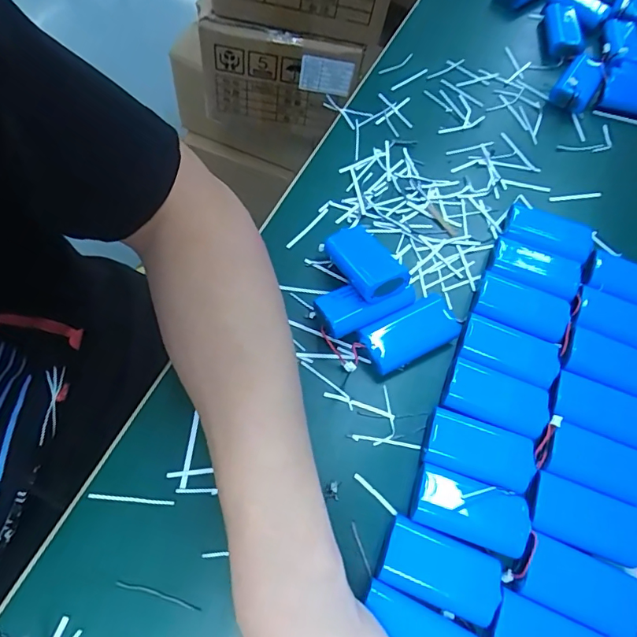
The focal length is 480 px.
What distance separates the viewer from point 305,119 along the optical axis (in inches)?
27.53

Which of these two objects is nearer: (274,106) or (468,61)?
(468,61)

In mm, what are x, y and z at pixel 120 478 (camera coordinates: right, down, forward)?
(-121, 98, 301)

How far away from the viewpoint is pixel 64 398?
401mm

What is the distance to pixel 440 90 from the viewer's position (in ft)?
1.522

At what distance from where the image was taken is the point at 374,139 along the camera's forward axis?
1.430 ft

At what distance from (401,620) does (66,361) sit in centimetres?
32.3

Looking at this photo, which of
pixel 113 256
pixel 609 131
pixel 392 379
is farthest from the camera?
pixel 113 256

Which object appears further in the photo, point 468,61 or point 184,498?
point 468,61

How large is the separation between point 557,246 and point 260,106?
0.492 meters

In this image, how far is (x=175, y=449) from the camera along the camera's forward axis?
0.308 metres

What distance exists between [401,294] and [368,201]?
104 mm

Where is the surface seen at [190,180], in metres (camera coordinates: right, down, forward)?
(-0.082, -0.089, 0.310)

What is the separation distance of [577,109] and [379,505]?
41.5cm

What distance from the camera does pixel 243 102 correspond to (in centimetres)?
69.4

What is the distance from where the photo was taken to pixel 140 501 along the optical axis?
0.297 metres

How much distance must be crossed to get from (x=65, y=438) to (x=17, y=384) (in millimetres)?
57

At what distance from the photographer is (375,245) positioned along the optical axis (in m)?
0.351

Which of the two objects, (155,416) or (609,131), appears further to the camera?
(609,131)

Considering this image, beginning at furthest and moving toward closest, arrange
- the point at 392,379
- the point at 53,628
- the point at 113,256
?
the point at 113,256 > the point at 392,379 > the point at 53,628

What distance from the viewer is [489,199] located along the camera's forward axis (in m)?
0.415

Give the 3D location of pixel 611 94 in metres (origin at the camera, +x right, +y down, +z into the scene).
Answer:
(0.289, -0.220, 0.453)

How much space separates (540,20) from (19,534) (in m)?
0.696
